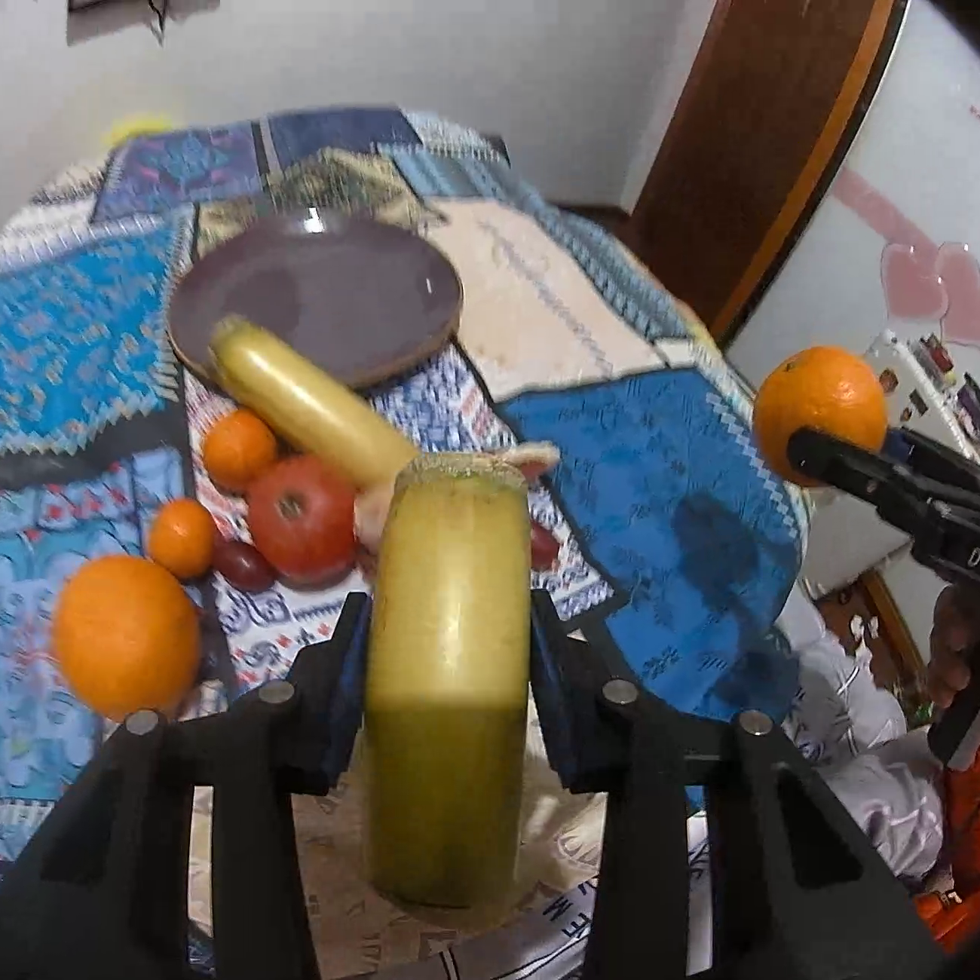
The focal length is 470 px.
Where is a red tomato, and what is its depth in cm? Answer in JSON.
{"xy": [300, 508], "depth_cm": 16.4}
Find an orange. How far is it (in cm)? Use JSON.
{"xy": [124, 624], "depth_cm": 12.2}
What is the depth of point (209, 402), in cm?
22.5
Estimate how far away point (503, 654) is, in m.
0.095
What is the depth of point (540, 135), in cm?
140.7
